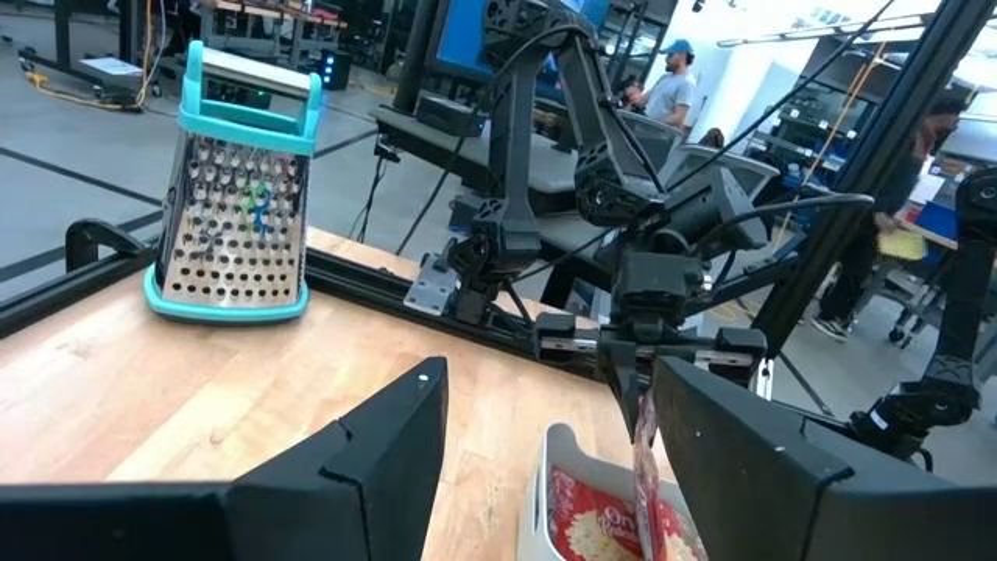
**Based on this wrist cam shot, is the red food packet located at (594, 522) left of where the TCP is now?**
no

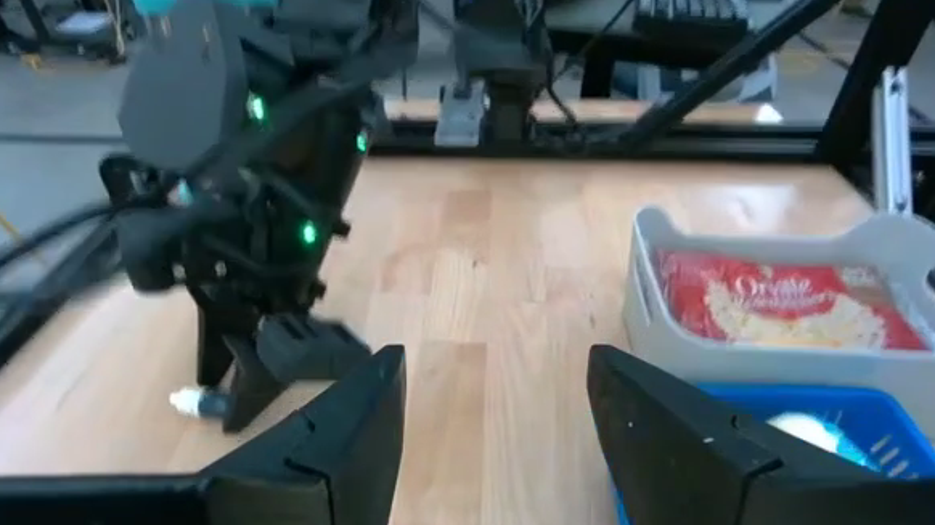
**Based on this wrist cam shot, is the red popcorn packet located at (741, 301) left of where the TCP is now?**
no

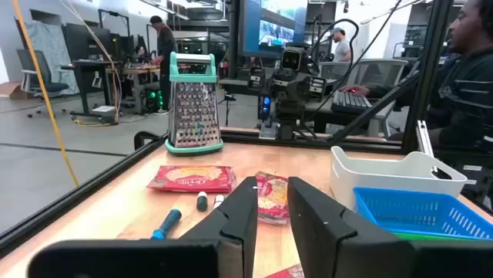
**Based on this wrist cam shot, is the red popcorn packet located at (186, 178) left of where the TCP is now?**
yes

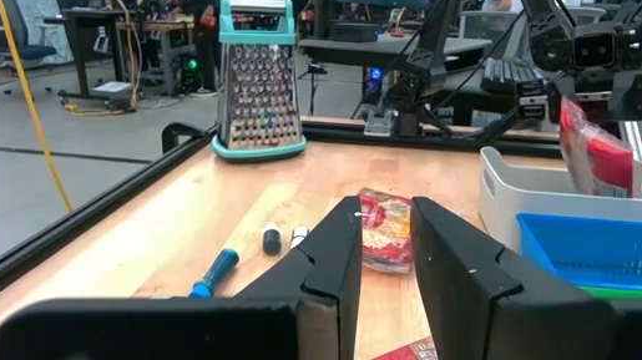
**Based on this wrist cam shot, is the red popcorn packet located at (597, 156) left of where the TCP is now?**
no

